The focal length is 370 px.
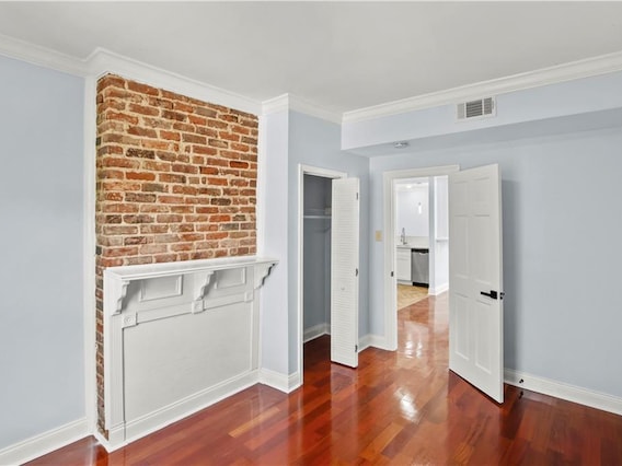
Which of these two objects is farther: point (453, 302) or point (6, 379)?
point (453, 302)

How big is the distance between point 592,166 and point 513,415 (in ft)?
7.02

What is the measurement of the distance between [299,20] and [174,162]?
1434 mm

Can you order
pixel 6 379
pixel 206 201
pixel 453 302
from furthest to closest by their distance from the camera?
pixel 453 302 > pixel 206 201 > pixel 6 379

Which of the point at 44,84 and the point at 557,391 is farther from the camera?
the point at 557,391

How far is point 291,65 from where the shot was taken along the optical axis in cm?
263

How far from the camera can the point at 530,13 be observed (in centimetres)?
193

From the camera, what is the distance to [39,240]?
8.03 ft

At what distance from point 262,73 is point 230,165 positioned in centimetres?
84

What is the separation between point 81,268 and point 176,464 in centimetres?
146

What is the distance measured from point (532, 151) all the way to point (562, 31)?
138 cm

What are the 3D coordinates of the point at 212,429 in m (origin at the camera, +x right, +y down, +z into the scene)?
(-0.72, 1.45, 2.74)

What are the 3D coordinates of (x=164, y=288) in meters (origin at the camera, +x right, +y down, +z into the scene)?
(-1.09, 0.41, 2.77)

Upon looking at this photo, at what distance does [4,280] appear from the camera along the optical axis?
2.33m

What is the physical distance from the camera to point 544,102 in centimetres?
271

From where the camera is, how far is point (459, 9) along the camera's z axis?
74.9 inches

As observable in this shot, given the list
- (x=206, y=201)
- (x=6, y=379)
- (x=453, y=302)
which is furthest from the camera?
(x=453, y=302)

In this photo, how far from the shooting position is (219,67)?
2.68 m

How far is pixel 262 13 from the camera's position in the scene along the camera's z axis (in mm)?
1978

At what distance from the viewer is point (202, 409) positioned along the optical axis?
3012 millimetres

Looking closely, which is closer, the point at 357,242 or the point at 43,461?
the point at 43,461

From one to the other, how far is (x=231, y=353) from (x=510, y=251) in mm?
2760

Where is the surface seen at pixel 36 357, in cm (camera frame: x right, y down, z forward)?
(-178, 81, 245)
